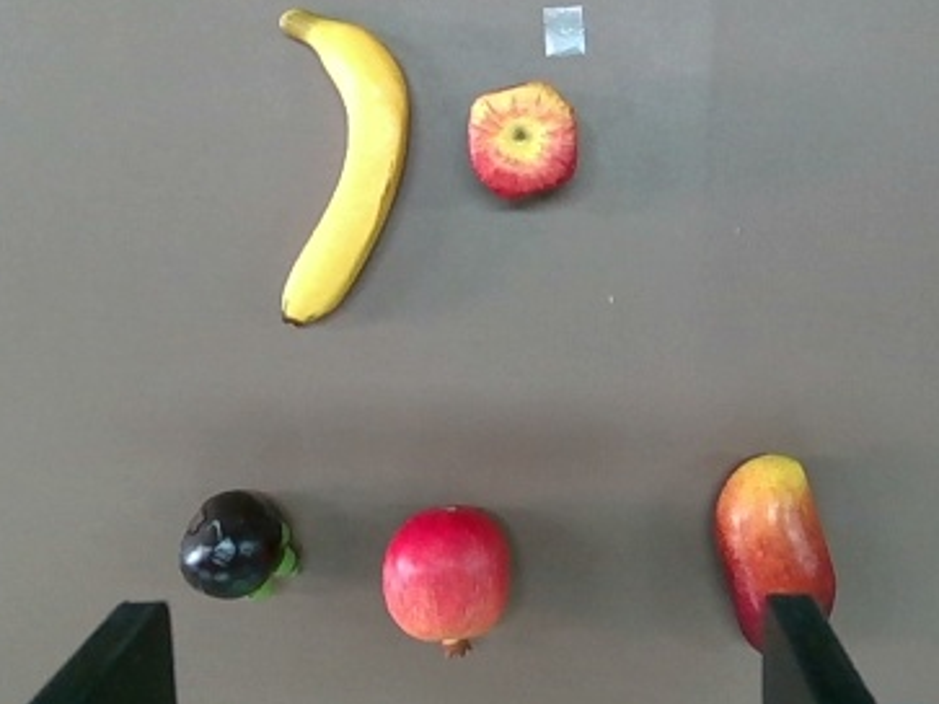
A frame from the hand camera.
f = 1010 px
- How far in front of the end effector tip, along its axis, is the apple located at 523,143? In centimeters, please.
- around 41 cm
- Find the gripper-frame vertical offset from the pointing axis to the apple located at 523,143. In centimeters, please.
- up by 8 cm
